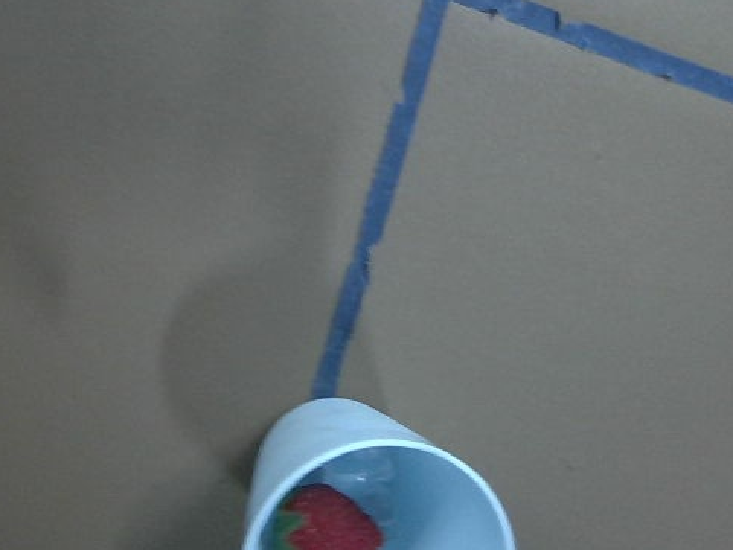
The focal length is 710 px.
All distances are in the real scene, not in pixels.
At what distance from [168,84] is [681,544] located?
0.281 m

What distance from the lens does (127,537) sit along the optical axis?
0.260m

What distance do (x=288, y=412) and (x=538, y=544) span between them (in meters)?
0.120

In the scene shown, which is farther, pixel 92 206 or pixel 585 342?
pixel 585 342

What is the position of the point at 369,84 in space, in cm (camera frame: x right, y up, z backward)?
(0.1, 7.1, -26.4)

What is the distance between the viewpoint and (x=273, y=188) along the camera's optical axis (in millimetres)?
260

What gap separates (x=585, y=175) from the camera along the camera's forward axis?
0.935ft

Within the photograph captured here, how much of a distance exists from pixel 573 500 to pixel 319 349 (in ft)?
0.410

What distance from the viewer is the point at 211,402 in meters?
0.262

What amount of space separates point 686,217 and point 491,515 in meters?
0.160

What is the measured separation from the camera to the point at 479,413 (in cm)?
28.5

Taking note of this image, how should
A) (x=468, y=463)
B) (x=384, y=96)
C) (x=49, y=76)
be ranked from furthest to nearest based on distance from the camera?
(x=468, y=463), (x=384, y=96), (x=49, y=76)

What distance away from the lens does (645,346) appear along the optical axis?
0.975 ft

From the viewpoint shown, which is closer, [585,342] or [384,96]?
[384,96]

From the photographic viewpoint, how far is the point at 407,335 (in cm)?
27.6

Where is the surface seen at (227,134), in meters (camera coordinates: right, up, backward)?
(-0.050, 0.051, -0.255)

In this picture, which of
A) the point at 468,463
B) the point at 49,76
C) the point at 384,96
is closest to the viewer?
the point at 49,76

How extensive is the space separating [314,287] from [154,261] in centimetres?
5.9

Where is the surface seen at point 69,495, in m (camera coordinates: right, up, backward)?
(-0.109, -0.081, -0.254)

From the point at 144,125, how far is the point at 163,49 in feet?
0.091

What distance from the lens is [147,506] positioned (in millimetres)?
260

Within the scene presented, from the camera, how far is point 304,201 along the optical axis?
0.862ft
